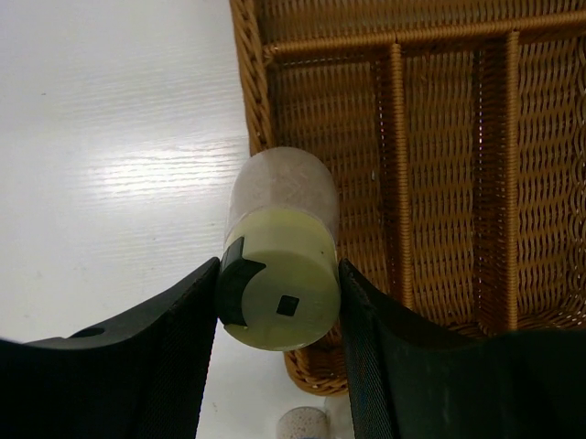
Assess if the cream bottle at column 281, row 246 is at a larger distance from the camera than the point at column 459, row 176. No.
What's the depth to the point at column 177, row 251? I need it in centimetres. 32.5 centimetres.
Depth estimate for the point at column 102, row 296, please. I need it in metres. 0.330 metres.
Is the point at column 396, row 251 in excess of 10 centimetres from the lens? Yes.
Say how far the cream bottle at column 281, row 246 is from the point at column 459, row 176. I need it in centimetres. 25.3 centimetres.
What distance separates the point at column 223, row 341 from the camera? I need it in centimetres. 34.8 centimetres.
